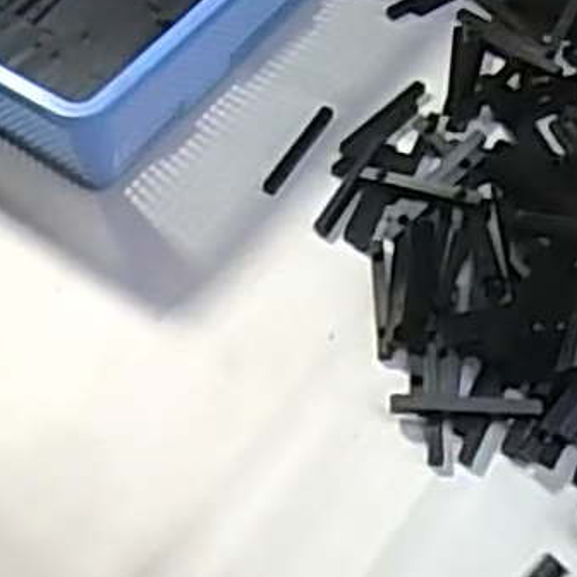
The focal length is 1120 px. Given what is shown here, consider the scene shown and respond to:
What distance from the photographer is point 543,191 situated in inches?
26.69

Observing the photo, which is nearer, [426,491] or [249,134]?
[426,491]

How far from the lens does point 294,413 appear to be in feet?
2.01

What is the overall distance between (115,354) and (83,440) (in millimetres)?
57

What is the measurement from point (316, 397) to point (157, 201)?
0.17m

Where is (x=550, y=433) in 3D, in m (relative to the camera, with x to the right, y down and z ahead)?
(0.134, 0.074, 0.602)

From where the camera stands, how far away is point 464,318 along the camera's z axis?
63.7 cm

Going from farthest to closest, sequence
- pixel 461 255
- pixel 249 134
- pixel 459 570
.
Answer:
pixel 249 134, pixel 461 255, pixel 459 570

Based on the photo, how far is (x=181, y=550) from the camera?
0.57 meters

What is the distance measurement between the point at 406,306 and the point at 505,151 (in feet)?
0.43

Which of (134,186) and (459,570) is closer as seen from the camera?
(459,570)

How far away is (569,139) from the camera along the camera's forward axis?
713 millimetres

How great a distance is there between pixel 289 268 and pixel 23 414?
6.92 inches

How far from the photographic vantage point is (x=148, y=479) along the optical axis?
1.933 ft

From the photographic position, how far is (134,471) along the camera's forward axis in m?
0.59

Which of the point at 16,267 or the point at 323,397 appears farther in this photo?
the point at 16,267

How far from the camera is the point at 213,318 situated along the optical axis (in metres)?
0.65

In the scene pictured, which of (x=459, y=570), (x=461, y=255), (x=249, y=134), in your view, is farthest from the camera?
(x=249, y=134)

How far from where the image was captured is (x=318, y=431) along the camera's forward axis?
607 millimetres

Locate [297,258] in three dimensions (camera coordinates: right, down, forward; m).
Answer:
(0.005, -0.018, 0.673)

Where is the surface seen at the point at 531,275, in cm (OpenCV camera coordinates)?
(13.5, -0.8, 64.3)

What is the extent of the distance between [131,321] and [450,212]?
0.660ft

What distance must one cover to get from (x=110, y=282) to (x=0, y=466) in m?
0.13
